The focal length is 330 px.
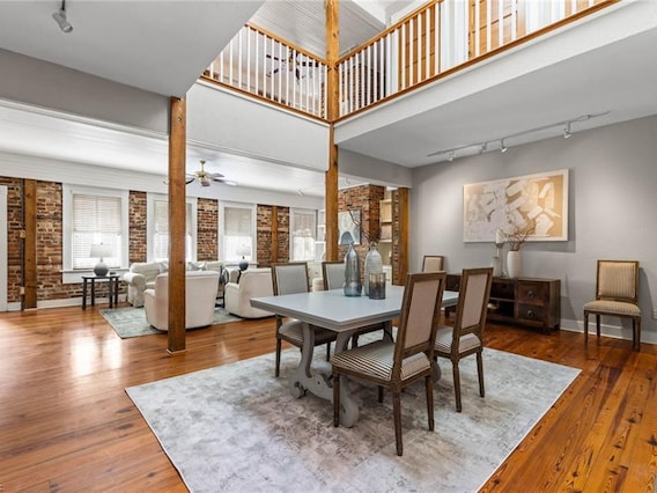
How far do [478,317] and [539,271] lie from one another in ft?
9.59

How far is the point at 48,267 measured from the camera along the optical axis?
19.9 ft

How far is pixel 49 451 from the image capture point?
1.84 metres

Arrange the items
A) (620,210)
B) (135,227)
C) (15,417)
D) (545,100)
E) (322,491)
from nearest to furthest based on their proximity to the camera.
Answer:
(322,491) < (15,417) < (545,100) < (620,210) < (135,227)

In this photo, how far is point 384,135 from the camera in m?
4.51

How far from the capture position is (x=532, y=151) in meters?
4.74

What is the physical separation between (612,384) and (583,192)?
104 inches

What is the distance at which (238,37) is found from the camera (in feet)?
14.0

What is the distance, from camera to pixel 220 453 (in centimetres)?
181

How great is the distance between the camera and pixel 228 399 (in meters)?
2.44

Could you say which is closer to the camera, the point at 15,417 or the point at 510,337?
the point at 15,417

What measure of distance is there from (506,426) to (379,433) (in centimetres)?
81

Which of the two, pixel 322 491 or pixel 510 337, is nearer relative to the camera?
pixel 322 491

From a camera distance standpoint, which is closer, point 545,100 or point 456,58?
point 545,100

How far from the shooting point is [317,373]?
2.38 meters

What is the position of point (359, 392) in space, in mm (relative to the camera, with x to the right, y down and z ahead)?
(238, 1131, 2555)

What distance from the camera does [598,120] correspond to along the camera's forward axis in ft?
13.0

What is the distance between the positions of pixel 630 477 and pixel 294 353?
2.64 m

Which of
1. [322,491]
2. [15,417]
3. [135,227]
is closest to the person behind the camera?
[322,491]

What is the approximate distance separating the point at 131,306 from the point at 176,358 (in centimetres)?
351

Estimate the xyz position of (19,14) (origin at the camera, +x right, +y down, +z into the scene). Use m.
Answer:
(-2.10, -1.58, 2.29)

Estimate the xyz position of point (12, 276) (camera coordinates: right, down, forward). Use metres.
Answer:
(-5.41, 0.51, 5.74)

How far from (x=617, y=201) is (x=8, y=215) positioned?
9166 mm
